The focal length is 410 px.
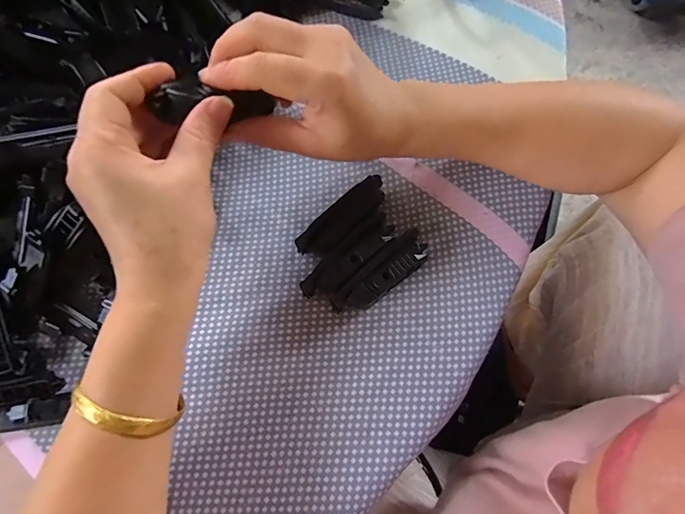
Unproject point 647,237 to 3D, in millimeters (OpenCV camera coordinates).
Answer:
(222, -14, 293)

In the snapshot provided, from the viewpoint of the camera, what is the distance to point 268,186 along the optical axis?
32.0cm

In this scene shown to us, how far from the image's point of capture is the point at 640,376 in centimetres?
38.0

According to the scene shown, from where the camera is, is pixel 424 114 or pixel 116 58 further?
pixel 116 58

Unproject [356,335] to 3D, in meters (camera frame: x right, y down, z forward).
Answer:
(0.009, 0.055, 0.283)

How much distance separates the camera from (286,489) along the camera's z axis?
0.256m

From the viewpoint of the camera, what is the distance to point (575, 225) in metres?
0.474

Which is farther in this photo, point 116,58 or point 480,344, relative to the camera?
point 116,58

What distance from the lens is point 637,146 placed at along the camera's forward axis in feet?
0.927

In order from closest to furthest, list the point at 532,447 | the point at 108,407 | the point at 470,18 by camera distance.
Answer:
the point at 108,407 < the point at 532,447 < the point at 470,18

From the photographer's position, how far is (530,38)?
0.356m

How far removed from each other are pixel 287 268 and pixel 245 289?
0.110 ft

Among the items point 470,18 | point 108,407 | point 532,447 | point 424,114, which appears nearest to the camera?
point 108,407

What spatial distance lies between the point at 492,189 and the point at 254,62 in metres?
0.197

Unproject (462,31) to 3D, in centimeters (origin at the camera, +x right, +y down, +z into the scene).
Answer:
(10.6, -20.0, 35.9)

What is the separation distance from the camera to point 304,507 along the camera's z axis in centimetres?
25.3

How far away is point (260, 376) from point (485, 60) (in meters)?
0.318

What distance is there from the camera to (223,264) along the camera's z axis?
30.1cm

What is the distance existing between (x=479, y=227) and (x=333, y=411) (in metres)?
0.170

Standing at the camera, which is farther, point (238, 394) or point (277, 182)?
point (277, 182)

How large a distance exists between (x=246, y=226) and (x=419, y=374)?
0.166 metres

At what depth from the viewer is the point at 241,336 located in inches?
11.13

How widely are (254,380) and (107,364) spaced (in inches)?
4.05
